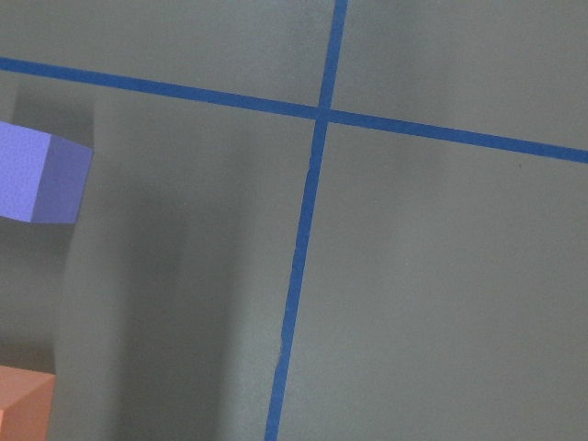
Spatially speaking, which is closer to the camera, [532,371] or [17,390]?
[17,390]

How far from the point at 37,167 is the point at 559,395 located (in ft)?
1.41

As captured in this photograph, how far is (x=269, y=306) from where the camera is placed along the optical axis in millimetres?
340

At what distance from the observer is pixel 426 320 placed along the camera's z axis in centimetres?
34.1

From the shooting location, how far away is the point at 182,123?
339 millimetres

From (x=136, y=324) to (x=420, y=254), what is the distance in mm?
234

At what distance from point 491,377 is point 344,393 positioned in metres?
0.12

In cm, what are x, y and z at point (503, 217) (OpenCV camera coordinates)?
(16.8, -0.1, 34.2)

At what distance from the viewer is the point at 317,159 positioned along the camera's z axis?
1.116 ft

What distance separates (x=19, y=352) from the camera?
337 millimetres

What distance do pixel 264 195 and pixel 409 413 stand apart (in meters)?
0.21

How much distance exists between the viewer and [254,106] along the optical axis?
0.34 metres

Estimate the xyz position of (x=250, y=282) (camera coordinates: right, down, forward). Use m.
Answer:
(-0.035, 0.051, 0.340)

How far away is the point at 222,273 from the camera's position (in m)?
0.34

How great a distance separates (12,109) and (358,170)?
281mm

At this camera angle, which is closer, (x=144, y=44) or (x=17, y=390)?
(x=17, y=390)

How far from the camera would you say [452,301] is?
1.121ft

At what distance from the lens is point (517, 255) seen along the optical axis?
0.34 metres

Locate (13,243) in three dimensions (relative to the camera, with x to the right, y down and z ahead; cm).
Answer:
(-22.4, 1.9, 33.7)

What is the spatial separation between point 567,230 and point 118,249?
36.2cm

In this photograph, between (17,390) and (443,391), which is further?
(443,391)
